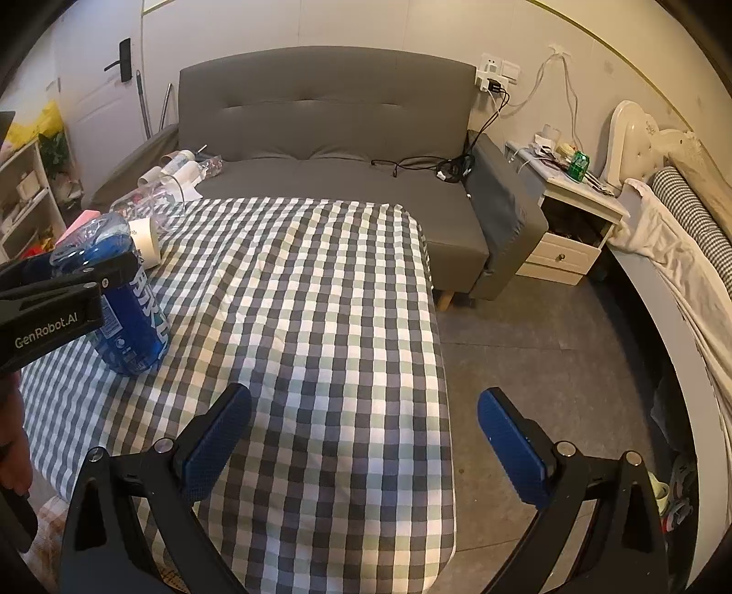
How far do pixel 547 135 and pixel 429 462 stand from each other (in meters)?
1.221

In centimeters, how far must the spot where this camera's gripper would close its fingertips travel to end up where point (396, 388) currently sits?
6.5

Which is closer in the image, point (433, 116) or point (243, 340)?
point (243, 340)

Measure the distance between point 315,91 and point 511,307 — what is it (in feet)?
3.468

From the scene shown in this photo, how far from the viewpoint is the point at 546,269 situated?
101.8 centimetres

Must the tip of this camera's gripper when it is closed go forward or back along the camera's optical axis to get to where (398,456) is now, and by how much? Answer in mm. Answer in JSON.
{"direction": "forward", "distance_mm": 28}

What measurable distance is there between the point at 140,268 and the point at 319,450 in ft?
0.571

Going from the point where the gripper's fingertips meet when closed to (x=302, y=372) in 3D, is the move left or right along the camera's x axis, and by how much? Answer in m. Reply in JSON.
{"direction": "left", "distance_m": 0.046}

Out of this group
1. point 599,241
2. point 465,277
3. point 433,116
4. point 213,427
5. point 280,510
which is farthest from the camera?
point 599,241

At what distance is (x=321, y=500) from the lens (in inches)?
5.35

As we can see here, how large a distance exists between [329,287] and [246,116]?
0.988 m

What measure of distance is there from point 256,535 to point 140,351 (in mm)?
149

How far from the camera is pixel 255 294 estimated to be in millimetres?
231

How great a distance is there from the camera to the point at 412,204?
2.456ft

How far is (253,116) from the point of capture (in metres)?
0.808

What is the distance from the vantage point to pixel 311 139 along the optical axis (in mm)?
875

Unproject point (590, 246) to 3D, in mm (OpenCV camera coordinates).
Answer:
(946, -257, 894)

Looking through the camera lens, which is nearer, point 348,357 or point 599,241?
point 348,357

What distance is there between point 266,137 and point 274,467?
3.514 ft

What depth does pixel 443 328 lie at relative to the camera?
2.839 feet

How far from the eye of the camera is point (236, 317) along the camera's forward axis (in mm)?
213

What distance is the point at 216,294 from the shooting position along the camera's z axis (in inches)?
8.62

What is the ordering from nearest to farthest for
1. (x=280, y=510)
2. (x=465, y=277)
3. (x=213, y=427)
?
(x=213, y=427), (x=280, y=510), (x=465, y=277)

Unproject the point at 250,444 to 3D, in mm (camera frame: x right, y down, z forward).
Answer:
(-73, 86, 152)

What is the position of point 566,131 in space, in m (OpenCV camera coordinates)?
(0.884, -0.781, 0.829)

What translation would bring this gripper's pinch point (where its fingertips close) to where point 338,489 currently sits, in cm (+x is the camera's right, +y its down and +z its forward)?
(-1.8, 7.1, 1.2)

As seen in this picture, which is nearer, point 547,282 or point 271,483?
point 271,483
